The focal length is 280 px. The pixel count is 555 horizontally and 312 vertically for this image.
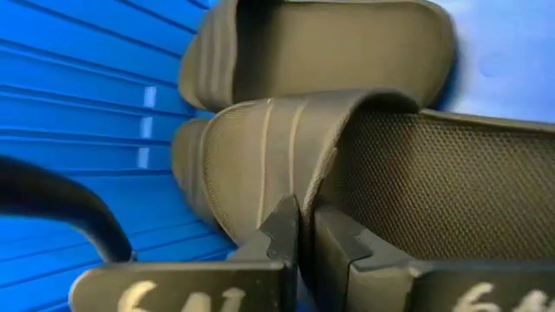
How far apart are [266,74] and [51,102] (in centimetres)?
17.7

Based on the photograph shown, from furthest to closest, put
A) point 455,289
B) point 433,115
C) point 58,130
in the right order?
1. point 58,130
2. point 433,115
3. point 455,289

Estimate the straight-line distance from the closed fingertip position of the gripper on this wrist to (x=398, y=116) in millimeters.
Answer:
64

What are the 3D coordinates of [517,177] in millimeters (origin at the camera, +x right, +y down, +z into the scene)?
(93, 7, 109)

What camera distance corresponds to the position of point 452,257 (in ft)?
0.403

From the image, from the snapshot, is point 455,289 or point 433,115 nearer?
point 455,289

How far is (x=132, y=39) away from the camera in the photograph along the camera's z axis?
0.869 ft

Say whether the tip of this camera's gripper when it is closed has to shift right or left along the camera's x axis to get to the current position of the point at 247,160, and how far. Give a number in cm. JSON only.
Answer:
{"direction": "left", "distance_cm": 2.8}

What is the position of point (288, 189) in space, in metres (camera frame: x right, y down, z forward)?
(0.004, 0.012, 0.113)

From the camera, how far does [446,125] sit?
12.2cm

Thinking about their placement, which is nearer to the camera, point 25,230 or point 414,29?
point 414,29

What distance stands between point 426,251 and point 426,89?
8.9cm

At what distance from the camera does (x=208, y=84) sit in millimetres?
237

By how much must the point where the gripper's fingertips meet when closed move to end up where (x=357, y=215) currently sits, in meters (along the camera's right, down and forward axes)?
(0.029, 0.009, 0.032)

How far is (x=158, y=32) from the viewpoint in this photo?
0.929 ft

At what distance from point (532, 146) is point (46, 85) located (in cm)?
31.1

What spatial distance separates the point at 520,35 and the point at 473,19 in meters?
0.027

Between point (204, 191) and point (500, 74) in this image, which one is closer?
point (500, 74)

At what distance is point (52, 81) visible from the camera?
22.4 cm

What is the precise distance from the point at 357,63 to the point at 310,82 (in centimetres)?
3.7

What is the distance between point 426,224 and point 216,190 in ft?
0.427

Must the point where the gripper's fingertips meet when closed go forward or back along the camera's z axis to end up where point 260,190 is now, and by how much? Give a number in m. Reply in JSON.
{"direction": "forward", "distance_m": 0.034}

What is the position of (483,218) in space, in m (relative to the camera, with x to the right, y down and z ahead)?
(0.085, 0.025, 0.116)

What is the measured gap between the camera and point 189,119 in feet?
1.055

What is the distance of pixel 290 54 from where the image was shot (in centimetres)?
21.4

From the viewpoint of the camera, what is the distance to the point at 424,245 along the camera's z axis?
12.8 centimetres

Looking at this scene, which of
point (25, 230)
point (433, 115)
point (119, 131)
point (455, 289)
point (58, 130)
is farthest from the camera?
point (119, 131)
